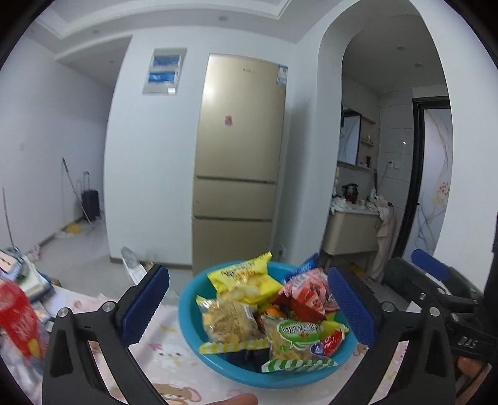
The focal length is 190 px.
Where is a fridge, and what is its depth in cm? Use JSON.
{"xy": [241, 120], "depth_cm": 105.8}
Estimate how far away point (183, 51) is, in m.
1.227
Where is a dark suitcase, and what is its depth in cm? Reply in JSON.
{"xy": [89, 196], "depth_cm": 220.8}
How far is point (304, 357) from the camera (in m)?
0.179
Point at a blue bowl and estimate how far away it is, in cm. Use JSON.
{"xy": [189, 314], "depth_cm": 27.9}
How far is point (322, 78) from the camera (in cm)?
112.9
